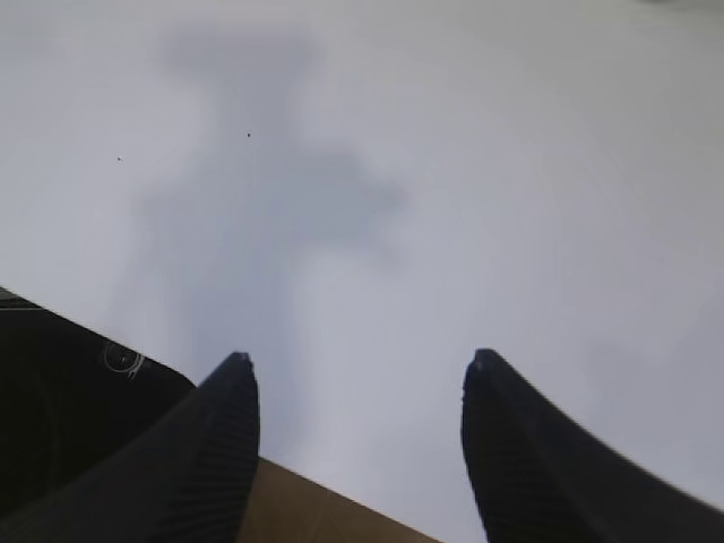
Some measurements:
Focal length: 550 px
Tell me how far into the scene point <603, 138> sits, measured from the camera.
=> Its depth is about 40.8 centimeters.
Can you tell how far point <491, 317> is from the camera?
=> It's roughly 38.0 centimeters from the lens.
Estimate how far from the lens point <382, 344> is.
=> Roughly 36.9 centimeters.
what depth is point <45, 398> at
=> 46.4 centimeters.
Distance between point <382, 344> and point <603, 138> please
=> Roughly 22.1 centimeters in a straight line.
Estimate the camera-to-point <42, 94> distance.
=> It's about 35.9 centimeters away.
